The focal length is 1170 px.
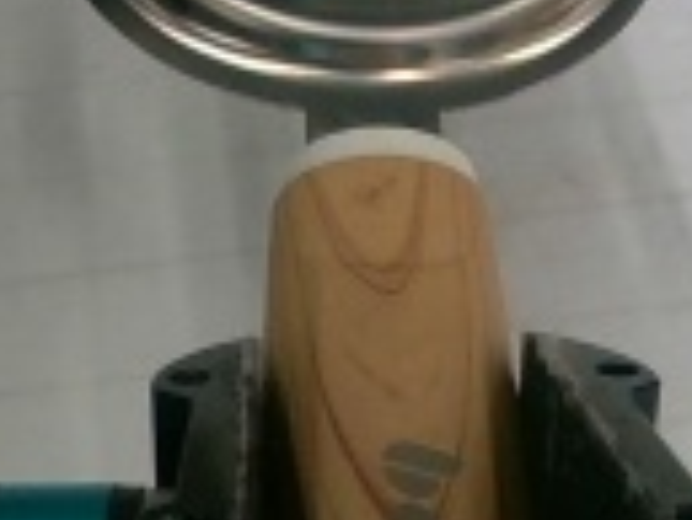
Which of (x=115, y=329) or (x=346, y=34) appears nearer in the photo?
(x=346, y=34)

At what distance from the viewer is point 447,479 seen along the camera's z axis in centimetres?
8.2

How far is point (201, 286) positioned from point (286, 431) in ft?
0.338

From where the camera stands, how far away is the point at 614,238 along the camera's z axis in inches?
7.59

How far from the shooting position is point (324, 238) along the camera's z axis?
9.4cm

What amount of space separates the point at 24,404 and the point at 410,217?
0.330 ft

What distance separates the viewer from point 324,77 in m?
0.111

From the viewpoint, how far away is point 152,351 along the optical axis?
0.181 m

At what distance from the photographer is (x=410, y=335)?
0.087 metres

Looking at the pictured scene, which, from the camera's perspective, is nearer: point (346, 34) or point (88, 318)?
point (346, 34)

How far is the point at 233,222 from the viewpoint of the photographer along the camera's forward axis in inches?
7.64

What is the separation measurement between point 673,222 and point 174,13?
0.107 m

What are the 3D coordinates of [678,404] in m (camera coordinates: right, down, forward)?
(0.049, 0.022, 0.176)

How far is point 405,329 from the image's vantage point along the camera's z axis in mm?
88

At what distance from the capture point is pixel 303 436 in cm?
8.5

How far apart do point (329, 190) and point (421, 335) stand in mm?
16

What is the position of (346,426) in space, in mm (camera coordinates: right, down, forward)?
(0, 12, 84)

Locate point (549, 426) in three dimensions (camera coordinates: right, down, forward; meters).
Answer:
(0.015, 0.012, 0.086)

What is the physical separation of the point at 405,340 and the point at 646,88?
0.449 feet

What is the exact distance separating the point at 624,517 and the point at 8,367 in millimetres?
126
